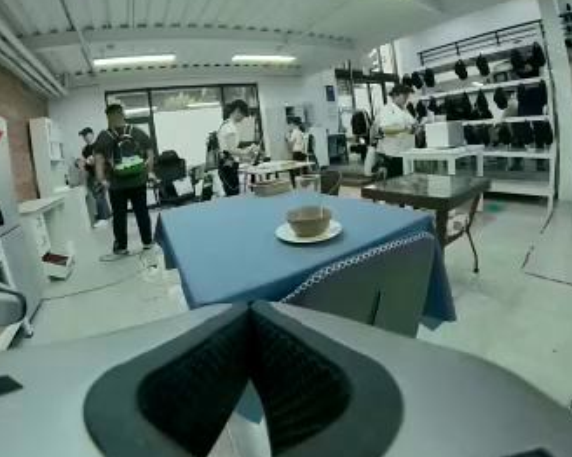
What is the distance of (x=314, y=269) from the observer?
0.492m

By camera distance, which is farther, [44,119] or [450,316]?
[44,119]

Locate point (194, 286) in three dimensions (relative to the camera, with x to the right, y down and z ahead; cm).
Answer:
(-15.9, 10.8, 45.5)

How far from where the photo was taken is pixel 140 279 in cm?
214.8

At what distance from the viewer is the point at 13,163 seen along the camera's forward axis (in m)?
2.229

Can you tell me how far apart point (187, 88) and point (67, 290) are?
14.411 feet

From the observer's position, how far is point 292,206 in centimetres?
96.3

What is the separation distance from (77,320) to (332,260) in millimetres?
1980

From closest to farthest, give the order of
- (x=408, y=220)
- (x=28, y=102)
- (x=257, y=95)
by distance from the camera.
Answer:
(x=408, y=220) < (x=28, y=102) < (x=257, y=95)

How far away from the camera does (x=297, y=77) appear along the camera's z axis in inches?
220.36

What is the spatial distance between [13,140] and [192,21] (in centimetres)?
299.8

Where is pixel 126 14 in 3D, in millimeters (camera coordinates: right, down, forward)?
(-1954, -2598, 2209)

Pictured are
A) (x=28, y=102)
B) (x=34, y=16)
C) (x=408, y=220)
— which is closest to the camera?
(x=408, y=220)

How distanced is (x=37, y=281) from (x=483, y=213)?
4628 mm

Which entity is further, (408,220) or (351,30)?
(351,30)

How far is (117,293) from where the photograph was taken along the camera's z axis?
6.333 ft

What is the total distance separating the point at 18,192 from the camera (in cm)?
236.5

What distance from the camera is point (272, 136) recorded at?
5.502m

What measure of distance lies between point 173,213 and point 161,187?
2958mm

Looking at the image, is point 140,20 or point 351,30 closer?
point 140,20

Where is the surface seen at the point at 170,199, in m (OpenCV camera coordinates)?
(-1.650, -0.373, 3.520)

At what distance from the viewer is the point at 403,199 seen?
1.490 m

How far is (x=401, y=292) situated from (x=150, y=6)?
3.690 m
